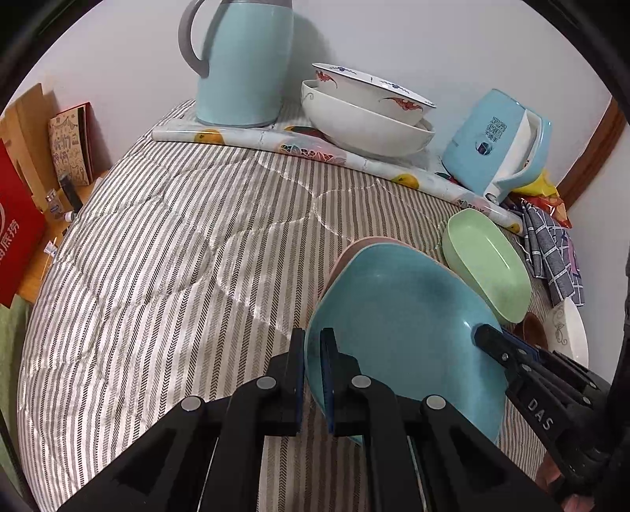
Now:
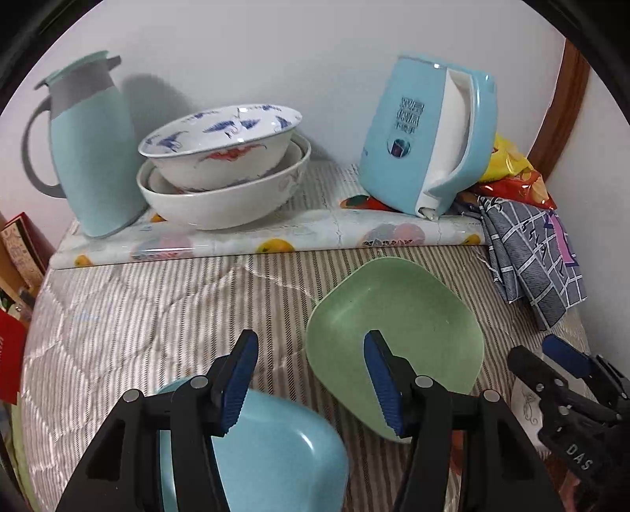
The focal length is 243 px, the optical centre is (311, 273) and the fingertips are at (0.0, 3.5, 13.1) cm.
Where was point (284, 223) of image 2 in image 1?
[408, 168]
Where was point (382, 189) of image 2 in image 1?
[463, 172]
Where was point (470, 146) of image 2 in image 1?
[531, 162]
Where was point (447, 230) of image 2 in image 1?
[503, 214]
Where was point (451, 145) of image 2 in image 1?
[517, 158]
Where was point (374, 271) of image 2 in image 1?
[470, 217]
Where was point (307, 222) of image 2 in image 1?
[423, 173]
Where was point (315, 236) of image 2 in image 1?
[432, 183]
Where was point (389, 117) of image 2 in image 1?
[480, 126]
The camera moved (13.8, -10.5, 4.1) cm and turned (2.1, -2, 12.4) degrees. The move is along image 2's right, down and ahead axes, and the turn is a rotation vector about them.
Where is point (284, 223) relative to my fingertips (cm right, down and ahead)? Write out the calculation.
In image 1: (408, 168)
Lens distortion: too large to triangulate
Depth: about 24.7 cm
Right of the camera = (x - centre x) * depth / focal length = (284 - 311) * 24.7 / 243 = -2.7 cm
Down from the camera = (y - centre y) * depth / focal length = (223 - 273) * 24.7 / 243 = -5.1 cm
From the fingertips = (right, down, depth) - fingertips = (-2.7, -5.1, 24.7) - (0.0, 3.5, 13.1) = (-2.7, -8.6, 11.6) cm
Between the fingers? no
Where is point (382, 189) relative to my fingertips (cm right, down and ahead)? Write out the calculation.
In image 1: (463, 172)
Lens distortion: too large to triangulate
Depth: about 28.4 cm
Right of the camera: about 9.0 cm
Down from the camera: about -10.6 cm
From the fingertips = (right, down, depth) - fingertips = (9.0, -10.6, 28.4) - (0.0, 3.5, 13.1) = (9.0, -14.1, 15.3) cm
Between the fingers? no
